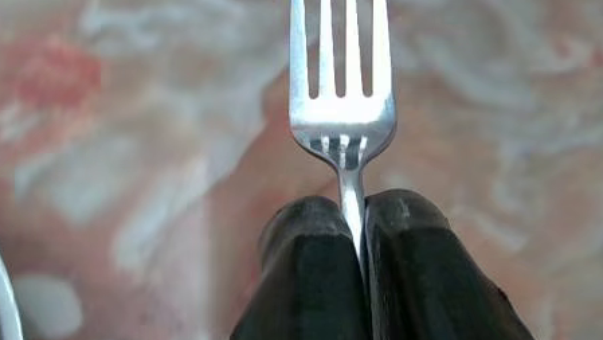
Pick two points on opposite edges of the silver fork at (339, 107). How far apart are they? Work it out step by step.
True size ≈ 2.3 cm
Edge pixels: (289, 111), (392, 103)
Size in the image = √((392 − 289)² + (111 − 103)²) = 103 px
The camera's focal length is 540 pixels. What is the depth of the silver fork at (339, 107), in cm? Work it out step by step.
Depth = focal length × true size ÷ size in the image = 540 × 2.3 ÷ 103 = 12.1 cm
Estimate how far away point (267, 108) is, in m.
0.224
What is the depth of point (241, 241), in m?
0.184
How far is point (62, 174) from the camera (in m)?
0.187
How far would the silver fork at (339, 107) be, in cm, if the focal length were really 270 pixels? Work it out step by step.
Depth = focal length × true size ÷ size in the image = 270 × 2.3 ÷ 103 = 6.0 cm
